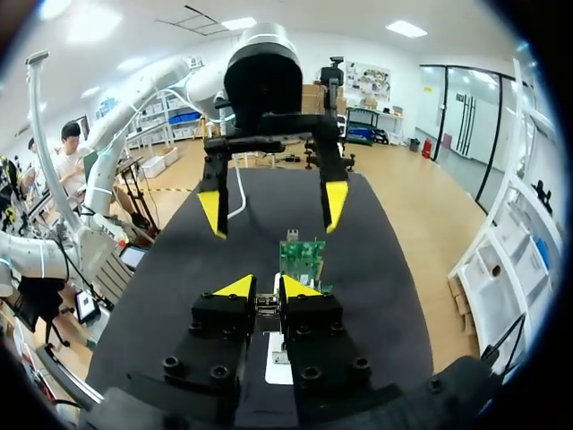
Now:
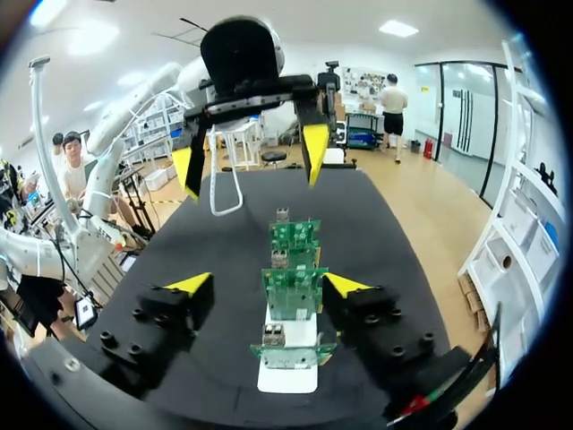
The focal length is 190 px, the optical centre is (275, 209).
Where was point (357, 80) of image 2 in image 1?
[360, 75]
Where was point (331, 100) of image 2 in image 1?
[333, 95]
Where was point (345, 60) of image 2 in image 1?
[349, 55]
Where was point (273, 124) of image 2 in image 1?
hidden
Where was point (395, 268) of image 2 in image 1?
[387, 276]
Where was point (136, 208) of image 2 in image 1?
[134, 197]
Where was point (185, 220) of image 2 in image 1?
[190, 220]
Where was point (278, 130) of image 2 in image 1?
hidden
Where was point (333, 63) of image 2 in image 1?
[338, 58]
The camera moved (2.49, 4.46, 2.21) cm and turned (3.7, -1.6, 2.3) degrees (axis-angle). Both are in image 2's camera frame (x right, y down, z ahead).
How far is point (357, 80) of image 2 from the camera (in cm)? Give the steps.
In image 1: (360, 75)
Lens distortion: too large to triangulate
Depth: about 305.2 cm
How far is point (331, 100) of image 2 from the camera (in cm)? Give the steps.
In image 1: (333, 95)
Lens distortion: too large to triangulate
Depth: about 205.1 cm
